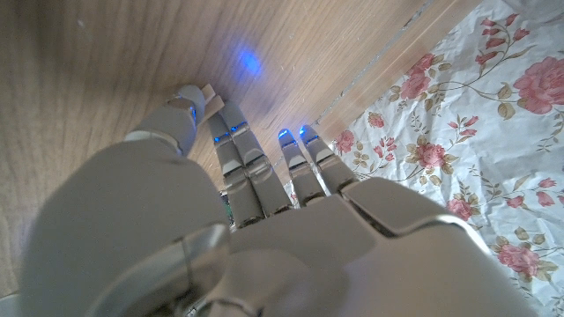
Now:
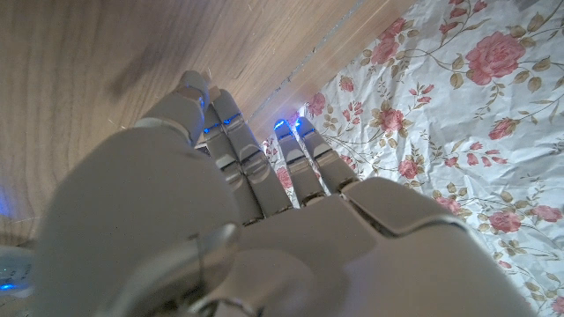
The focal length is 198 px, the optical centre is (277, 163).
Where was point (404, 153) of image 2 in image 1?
[452, 192]
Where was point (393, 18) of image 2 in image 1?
[421, 55]
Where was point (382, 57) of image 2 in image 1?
[412, 92]
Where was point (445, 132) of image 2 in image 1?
[501, 167]
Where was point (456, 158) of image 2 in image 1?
[521, 198]
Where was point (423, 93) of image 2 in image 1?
[466, 126]
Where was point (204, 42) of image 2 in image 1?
[239, 102]
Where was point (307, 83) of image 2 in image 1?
[334, 123]
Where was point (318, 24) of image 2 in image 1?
[346, 71]
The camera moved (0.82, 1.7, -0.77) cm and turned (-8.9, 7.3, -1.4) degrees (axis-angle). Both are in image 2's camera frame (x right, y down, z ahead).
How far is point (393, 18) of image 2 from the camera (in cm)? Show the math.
In image 1: (421, 55)
Lens distortion: small, but non-square pixels can throw off triangulation
Depth ≈ 44.8 cm
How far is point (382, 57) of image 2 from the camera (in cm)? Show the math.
In image 1: (412, 92)
Lens distortion: small, but non-square pixels can throw off triangulation
Depth ≈ 48.8 cm
